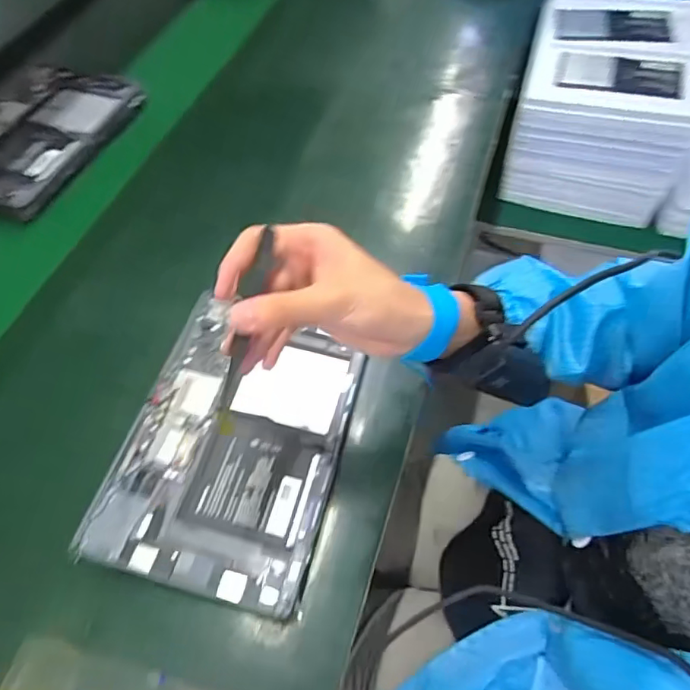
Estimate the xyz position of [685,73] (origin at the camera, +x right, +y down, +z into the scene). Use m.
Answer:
(0.512, -0.409, 0.844)

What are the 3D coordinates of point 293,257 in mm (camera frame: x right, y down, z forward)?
(-32, -54, 332)

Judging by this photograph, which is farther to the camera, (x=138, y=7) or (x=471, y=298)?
(x=138, y=7)

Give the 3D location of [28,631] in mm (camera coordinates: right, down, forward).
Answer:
(-221, 199, 360)

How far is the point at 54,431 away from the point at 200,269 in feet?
0.725

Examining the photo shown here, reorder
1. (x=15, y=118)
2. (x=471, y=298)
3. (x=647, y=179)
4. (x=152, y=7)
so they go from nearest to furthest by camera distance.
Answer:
(x=471, y=298) → (x=15, y=118) → (x=647, y=179) → (x=152, y=7)

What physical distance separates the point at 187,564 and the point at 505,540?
30.0 cm

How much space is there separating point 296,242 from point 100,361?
0.275m

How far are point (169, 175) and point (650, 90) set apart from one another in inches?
28.02

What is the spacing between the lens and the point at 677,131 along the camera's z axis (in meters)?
0.775

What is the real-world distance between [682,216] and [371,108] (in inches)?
20.84

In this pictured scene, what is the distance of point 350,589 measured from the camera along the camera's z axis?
0.390 m

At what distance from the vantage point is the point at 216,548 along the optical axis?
38.4cm

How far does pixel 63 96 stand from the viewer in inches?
27.17

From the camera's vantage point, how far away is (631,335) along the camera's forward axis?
1.348ft

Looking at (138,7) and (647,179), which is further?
(138,7)

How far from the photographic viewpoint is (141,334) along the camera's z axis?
20.55 inches

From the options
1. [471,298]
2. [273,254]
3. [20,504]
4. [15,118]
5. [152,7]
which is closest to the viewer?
[273,254]

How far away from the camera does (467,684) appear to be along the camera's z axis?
0.473m

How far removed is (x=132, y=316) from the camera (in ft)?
1.726

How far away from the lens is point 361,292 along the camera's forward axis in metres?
0.324

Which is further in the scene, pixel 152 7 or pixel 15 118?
pixel 152 7

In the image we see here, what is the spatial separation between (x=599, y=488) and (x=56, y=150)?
652mm
